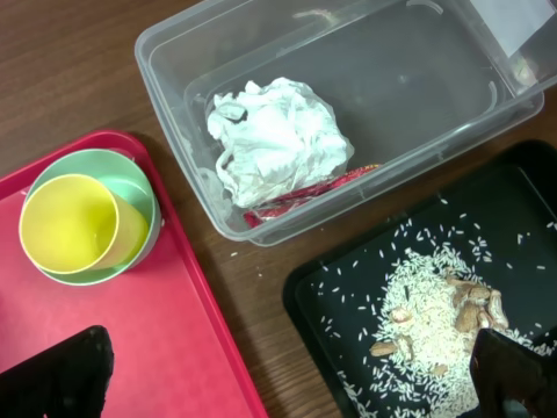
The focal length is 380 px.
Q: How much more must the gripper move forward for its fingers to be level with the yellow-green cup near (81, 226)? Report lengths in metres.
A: 0.222
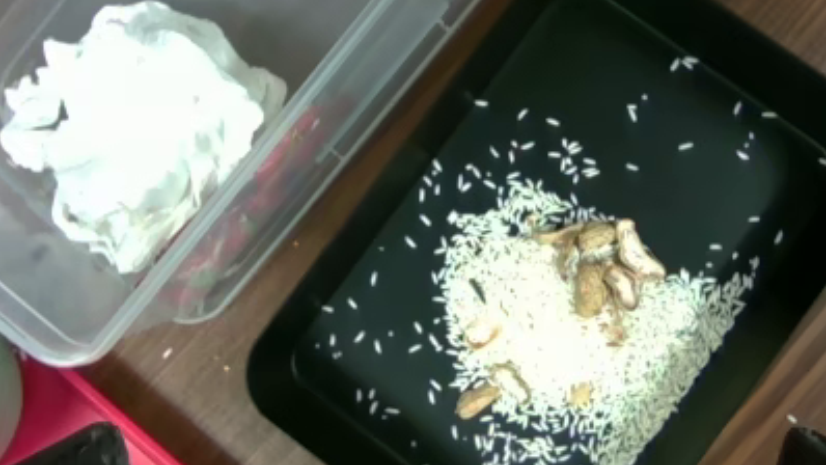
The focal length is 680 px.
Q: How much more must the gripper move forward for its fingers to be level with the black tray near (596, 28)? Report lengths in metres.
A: 0.274
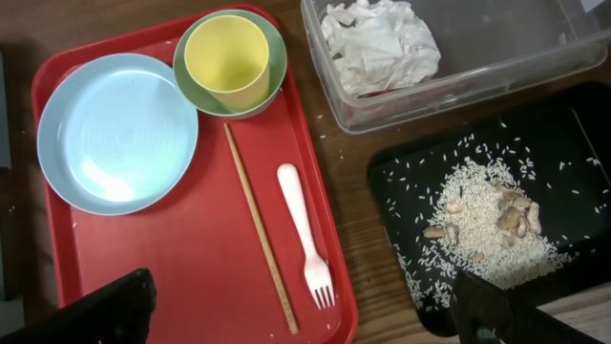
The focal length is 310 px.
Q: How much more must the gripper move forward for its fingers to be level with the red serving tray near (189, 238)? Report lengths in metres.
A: 0.206
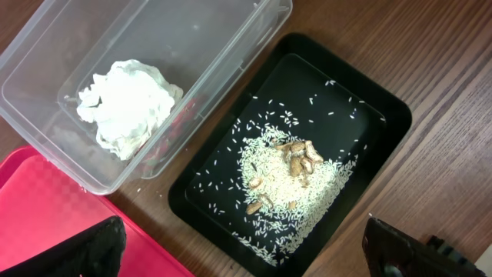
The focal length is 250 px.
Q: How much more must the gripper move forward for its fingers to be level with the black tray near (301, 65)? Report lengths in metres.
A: 0.276
